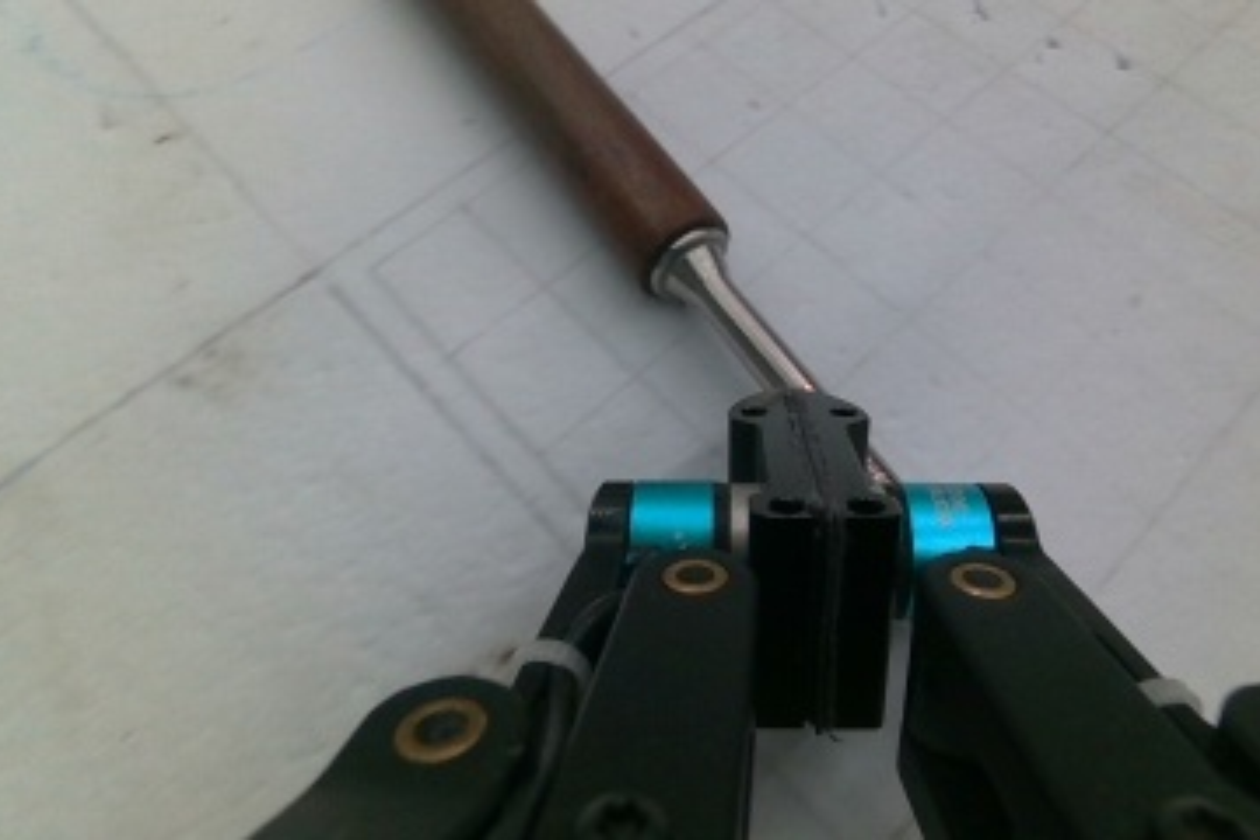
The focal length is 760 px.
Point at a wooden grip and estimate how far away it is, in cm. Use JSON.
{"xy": [642, 197], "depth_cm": 12.0}
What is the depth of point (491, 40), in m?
0.141
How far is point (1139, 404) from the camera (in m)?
0.119
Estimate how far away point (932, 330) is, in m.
0.124
